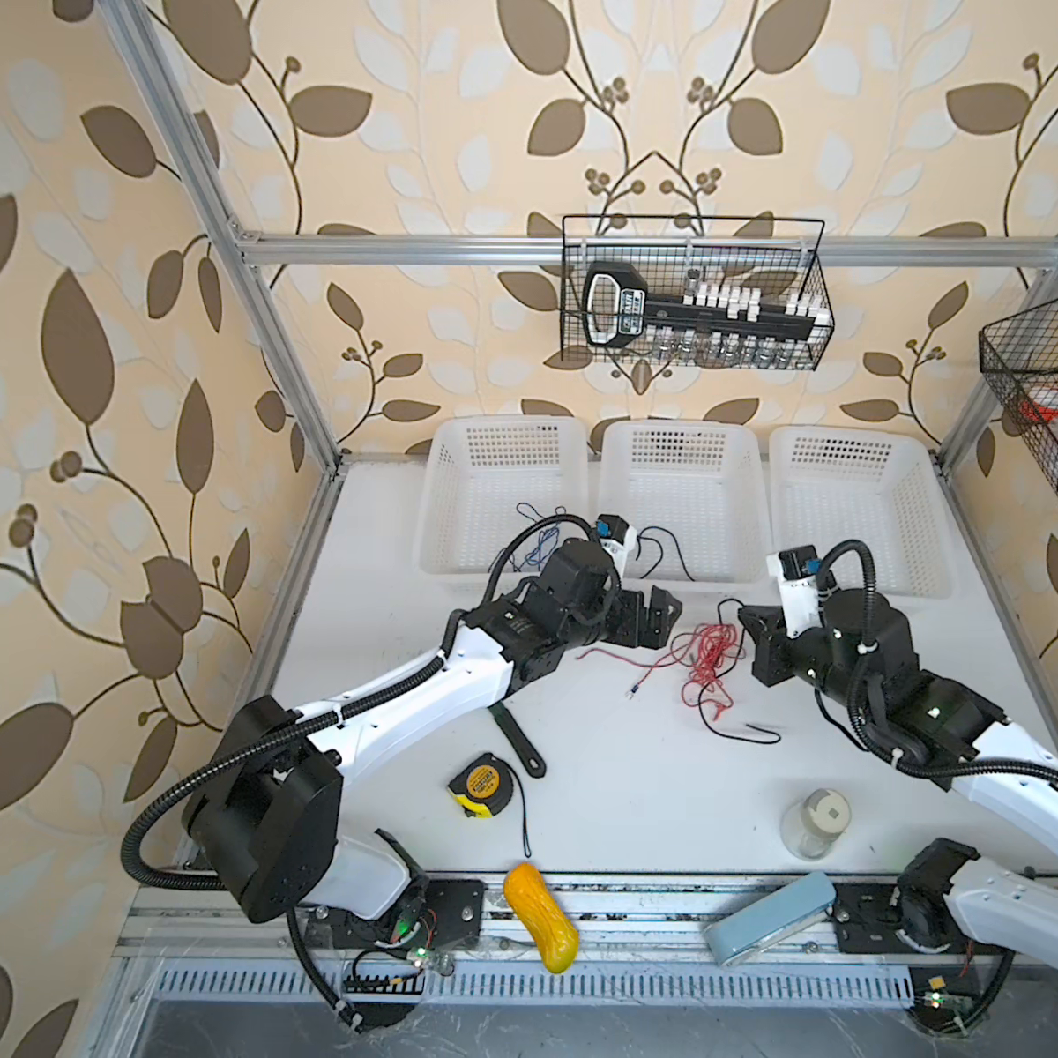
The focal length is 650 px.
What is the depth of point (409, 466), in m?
1.225
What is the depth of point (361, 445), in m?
1.250
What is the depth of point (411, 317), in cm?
103.6
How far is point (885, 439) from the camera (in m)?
1.115
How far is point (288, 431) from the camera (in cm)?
113.6
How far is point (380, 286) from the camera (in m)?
0.992
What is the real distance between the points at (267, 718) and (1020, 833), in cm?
57.1
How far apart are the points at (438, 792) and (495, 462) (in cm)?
57.9
